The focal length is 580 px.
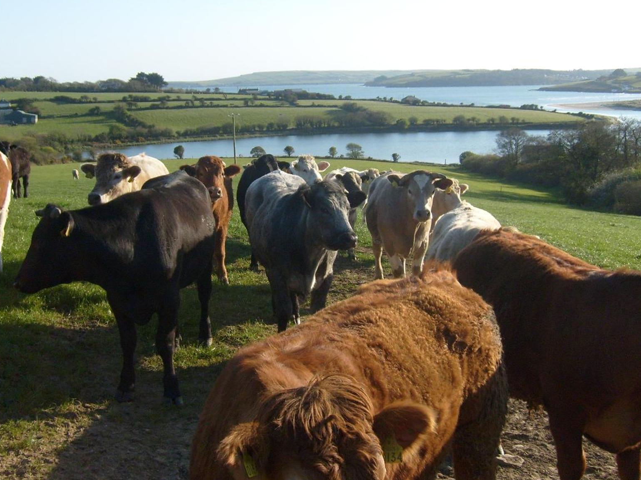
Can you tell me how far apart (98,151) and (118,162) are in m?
57.1

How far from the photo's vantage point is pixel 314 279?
25.8 ft

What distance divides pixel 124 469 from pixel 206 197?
401 cm

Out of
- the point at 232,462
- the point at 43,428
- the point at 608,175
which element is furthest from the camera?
the point at 608,175

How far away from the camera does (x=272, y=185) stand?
9.93 m

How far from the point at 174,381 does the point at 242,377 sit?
3505 millimetres

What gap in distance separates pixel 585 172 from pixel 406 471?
6126 centimetres

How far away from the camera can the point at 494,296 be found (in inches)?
197

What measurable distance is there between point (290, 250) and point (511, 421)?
3.32 meters

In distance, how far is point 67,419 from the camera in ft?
18.1

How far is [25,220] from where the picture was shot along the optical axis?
13948 mm

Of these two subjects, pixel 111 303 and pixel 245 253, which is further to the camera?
pixel 245 253

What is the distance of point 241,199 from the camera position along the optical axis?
535 inches

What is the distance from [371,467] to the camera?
2.26 m

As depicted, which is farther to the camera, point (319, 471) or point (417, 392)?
point (417, 392)

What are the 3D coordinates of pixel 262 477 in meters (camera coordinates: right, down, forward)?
(-0.23, 0.92, 2.30)

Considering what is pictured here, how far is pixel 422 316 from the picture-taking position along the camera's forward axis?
372cm

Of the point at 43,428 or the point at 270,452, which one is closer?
the point at 270,452

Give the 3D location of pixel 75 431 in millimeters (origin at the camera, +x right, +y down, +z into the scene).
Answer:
(-2238, 1750, 5356)

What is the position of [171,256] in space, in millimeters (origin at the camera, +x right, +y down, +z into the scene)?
(-1630, 178, 6371)

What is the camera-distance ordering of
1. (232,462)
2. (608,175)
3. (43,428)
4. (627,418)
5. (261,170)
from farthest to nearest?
1. (608,175)
2. (261,170)
3. (43,428)
4. (627,418)
5. (232,462)

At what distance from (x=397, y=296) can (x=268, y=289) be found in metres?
6.41

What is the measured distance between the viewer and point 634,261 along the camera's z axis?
50.4 ft
